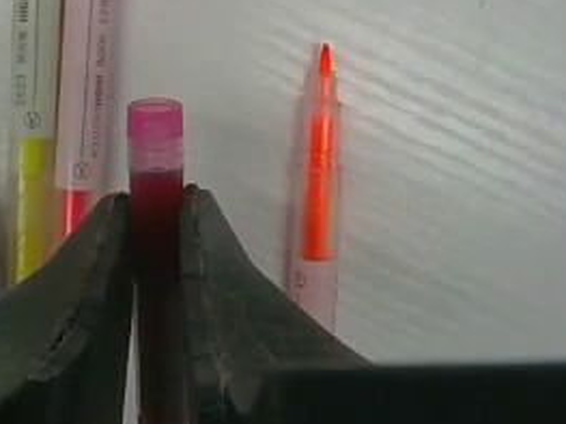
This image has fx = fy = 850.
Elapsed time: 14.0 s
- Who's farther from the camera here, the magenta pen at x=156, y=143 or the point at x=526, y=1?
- The point at x=526, y=1
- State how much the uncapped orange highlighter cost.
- Can't tell from the photo.
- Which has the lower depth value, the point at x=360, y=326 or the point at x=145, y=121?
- The point at x=145, y=121
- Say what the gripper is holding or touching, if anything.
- It is holding a pen-like object with a translucent pink top.
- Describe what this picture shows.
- A dark gripper holds a pink-topped, pen-like object above a pale surface, with an uncapped orange highlighter on the right and yellow and pink highlighters on the left.
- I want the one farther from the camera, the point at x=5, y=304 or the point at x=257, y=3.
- The point at x=257, y=3
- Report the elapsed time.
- 14.0 s
